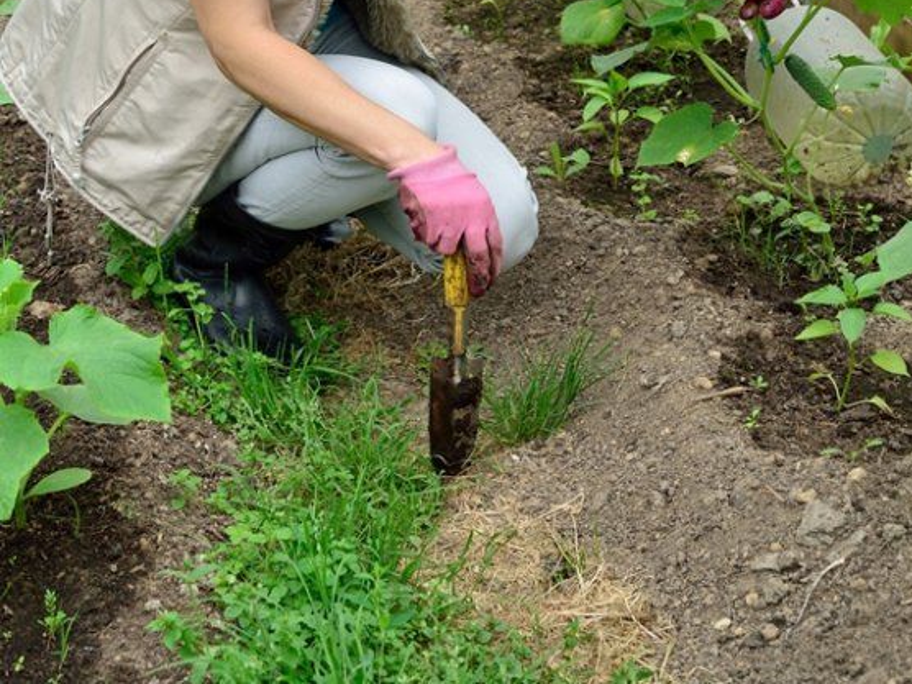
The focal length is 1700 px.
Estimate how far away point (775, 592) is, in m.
2.465
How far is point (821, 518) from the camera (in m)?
2.521
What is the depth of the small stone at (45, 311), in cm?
304.5
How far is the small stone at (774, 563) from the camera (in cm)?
249.6
